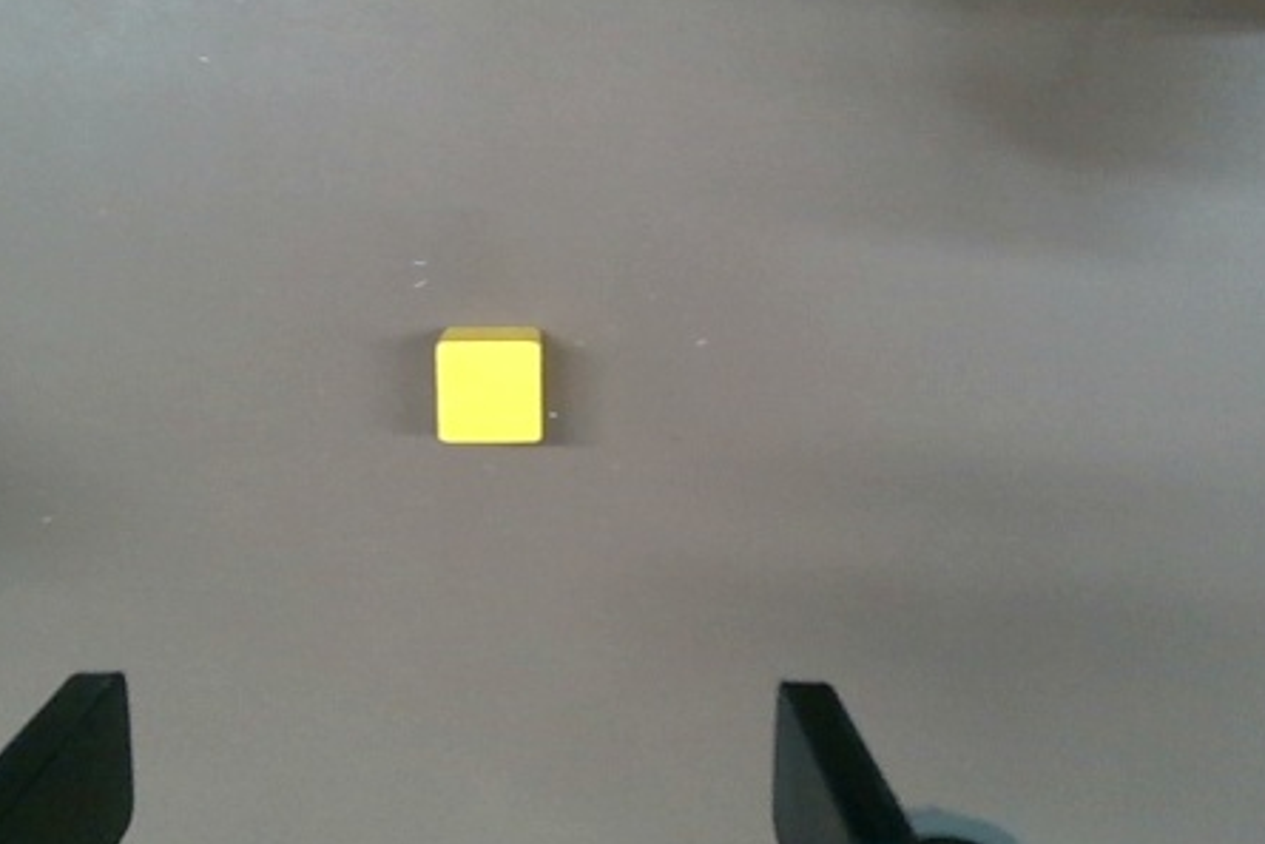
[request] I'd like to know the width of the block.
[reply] 0.052 meters
